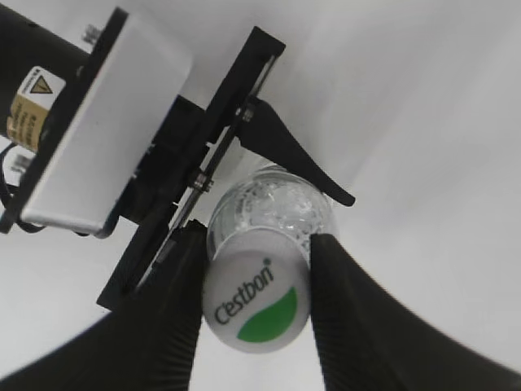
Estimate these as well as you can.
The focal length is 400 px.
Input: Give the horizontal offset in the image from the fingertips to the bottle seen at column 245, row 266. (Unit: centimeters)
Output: Estimate: 0.4 centimeters to the left.
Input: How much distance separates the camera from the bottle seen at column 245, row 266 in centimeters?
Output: Approximately 9.6 centimeters.
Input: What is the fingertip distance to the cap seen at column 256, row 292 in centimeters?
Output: 2.4 centimeters, roughly.
